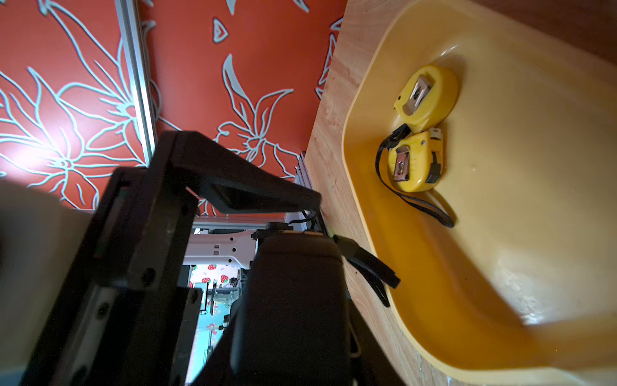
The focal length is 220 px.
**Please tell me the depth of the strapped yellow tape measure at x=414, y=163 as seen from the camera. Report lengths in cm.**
Somewhere near 20.9 cm.

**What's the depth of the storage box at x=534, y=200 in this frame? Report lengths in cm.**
Somewhere near 14.4 cm.

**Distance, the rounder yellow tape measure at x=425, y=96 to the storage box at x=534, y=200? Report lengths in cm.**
Approximately 11.5 cm.

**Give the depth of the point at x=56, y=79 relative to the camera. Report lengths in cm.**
The depth is 47.5 cm.

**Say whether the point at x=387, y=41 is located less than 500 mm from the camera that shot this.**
Yes

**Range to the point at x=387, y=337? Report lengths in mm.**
Its depth is about 265 mm.

